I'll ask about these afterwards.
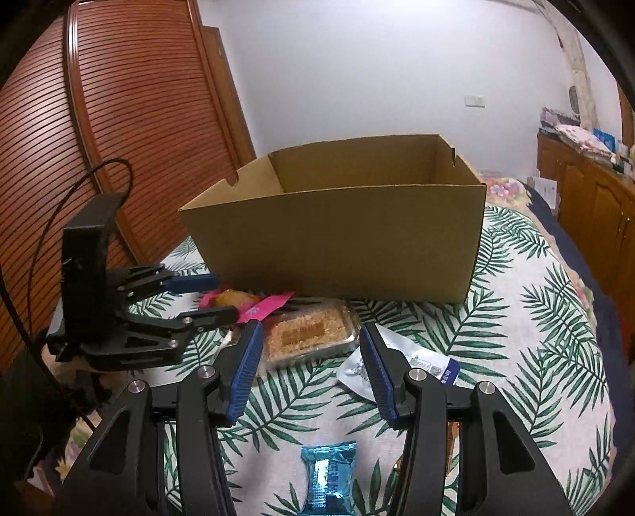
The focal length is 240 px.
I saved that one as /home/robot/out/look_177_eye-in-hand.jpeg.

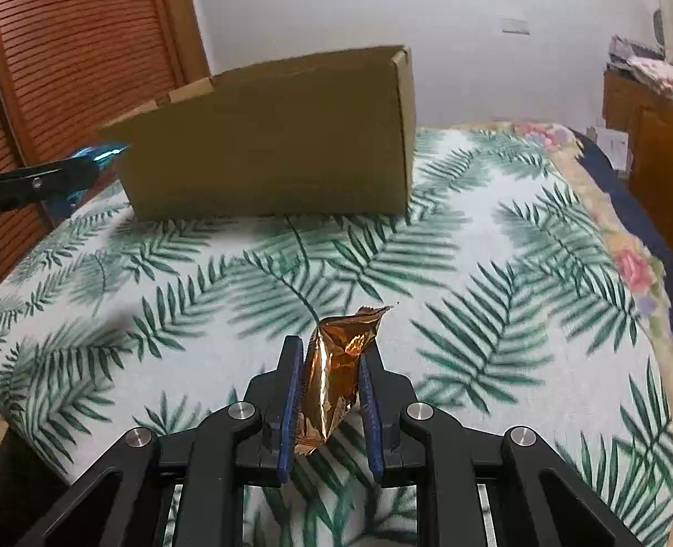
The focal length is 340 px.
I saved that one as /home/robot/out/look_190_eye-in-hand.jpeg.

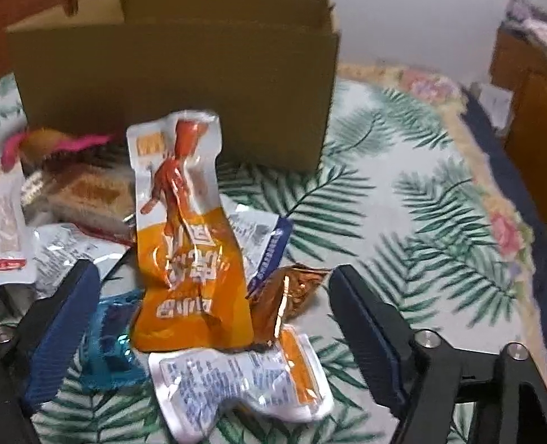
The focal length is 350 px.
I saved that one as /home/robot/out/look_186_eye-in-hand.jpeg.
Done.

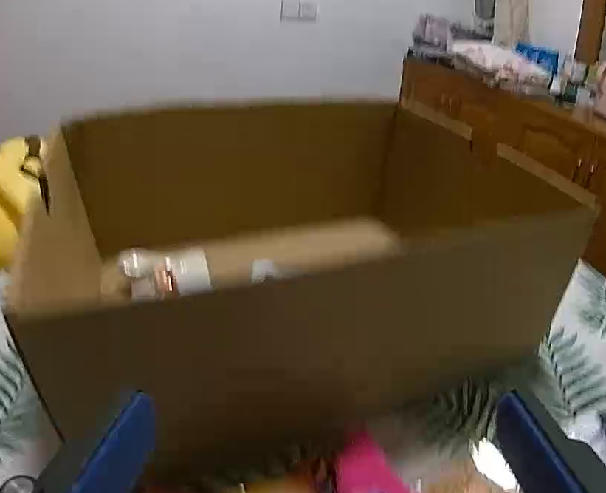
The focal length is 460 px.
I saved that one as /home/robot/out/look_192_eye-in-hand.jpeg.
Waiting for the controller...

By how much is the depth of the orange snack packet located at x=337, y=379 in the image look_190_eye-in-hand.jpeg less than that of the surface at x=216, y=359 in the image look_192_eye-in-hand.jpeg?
2.1 in
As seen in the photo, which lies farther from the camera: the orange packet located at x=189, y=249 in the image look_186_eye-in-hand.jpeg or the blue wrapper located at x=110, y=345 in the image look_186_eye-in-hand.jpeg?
the orange packet
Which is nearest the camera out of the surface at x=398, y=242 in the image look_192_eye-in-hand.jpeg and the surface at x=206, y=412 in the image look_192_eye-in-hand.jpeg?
the surface at x=206, y=412 in the image look_192_eye-in-hand.jpeg
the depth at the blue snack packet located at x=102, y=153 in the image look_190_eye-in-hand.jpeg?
6.0 in
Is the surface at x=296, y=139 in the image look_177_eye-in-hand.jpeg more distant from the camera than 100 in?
no
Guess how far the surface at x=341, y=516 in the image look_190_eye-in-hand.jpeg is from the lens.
4.4 in
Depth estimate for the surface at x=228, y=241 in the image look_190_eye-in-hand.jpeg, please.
11.2 in
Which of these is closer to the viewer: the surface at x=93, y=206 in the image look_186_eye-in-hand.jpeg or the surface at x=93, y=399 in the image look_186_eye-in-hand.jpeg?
the surface at x=93, y=399 in the image look_186_eye-in-hand.jpeg
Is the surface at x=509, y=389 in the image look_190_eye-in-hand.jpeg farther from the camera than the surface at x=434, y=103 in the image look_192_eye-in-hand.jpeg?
no
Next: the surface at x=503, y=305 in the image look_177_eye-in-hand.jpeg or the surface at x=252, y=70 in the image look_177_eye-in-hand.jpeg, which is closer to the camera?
the surface at x=503, y=305 in the image look_177_eye-in-hand.jpeg
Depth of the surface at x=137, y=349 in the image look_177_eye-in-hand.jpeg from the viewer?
5.1 in
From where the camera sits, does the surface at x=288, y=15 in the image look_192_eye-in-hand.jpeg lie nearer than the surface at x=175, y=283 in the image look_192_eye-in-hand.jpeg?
no
